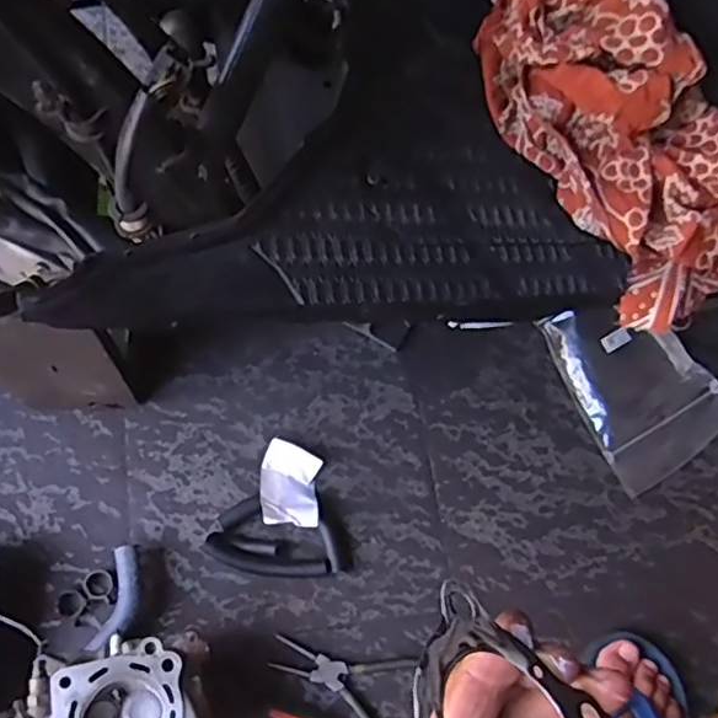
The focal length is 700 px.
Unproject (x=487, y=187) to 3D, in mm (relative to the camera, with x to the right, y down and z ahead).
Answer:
(79, -103, 455)

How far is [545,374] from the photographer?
0.738 m

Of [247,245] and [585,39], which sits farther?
[585,39]

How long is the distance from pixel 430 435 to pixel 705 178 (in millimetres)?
338

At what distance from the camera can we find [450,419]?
71.4 cm

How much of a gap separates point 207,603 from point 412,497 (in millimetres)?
220

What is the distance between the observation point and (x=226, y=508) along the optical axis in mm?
656

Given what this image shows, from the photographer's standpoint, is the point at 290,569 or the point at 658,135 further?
the point at 290,569

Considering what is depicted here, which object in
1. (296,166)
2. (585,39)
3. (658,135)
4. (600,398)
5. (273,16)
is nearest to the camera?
(273,16)

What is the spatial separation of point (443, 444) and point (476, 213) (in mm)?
312

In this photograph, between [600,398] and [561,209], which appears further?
[600,398]

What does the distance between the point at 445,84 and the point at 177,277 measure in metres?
0.238

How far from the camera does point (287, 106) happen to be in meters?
0.533

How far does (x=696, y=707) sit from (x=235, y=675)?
0.421 m

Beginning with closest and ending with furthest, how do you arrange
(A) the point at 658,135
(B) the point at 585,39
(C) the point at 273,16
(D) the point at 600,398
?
(C) the point at 273,16
(B) the point at 585,39
(A) the point at 658,135
(D) the point at 600,398

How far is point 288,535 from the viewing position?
2.124 feet

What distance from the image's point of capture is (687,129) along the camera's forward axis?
1.589 ft

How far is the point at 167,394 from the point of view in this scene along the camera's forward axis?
0.701m

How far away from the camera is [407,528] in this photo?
662 millimetres

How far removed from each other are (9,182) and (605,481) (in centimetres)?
57.7

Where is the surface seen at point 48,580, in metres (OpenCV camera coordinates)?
(-0.286, 0.206, 0.610)

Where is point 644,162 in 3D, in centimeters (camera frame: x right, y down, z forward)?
(17.9, -11.9, 46.6)

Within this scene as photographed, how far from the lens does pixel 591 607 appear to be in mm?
644
